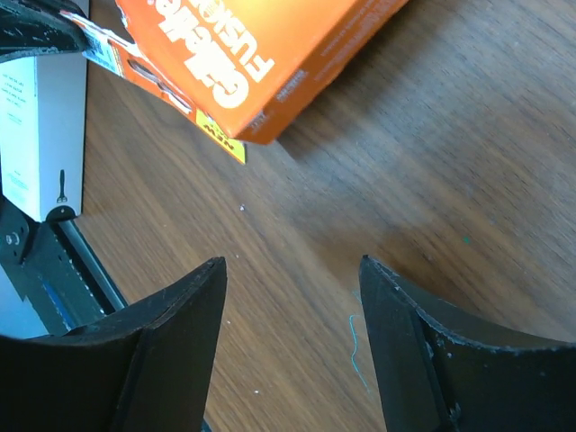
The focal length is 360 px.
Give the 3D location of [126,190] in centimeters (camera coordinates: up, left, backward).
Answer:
(2.3, 12.4, -25.9)

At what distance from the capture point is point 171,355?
0.086 meters

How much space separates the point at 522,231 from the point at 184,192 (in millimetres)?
184

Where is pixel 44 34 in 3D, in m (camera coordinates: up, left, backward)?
(0.078, 0.104, -0.145)

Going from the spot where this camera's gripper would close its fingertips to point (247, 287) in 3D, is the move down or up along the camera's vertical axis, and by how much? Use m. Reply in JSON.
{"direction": "down", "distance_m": 0.022}

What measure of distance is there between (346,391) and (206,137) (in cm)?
16.4

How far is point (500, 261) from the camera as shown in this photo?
0.455ft

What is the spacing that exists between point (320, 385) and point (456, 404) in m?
0.150

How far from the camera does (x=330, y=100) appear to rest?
6.37 inches

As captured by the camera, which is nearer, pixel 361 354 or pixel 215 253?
pixel 361 354

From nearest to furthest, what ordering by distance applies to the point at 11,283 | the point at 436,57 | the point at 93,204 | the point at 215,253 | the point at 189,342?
the point at 189,342 < the point at 436,57 < the point at 215,253 < the point at 93,204 < the point at 11,283

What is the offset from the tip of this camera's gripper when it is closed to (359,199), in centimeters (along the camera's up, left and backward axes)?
(2.8, -3.1, -1.5)

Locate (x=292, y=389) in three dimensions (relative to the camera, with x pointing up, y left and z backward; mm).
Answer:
(-101, 1, -213)

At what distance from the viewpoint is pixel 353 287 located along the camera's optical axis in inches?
6.93

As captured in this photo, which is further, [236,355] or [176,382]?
[236,355]

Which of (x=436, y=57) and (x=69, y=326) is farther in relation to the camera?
(x=69, y=326)

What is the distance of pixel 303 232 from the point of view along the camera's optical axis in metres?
0.185

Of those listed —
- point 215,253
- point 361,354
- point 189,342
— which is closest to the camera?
point 189,342

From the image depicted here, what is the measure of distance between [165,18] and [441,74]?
4.27 inches

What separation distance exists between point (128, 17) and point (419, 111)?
0.124 m

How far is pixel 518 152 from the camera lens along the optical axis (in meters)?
0.128

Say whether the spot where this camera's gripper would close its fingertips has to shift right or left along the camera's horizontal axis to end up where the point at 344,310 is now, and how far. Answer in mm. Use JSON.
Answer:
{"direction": "right", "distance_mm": 27}

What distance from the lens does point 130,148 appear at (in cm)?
24.6

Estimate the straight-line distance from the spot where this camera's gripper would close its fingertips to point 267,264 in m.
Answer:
0.055

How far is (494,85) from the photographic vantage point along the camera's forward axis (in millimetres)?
128

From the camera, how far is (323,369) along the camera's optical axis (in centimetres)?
19.7

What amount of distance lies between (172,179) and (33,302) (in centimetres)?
27.9
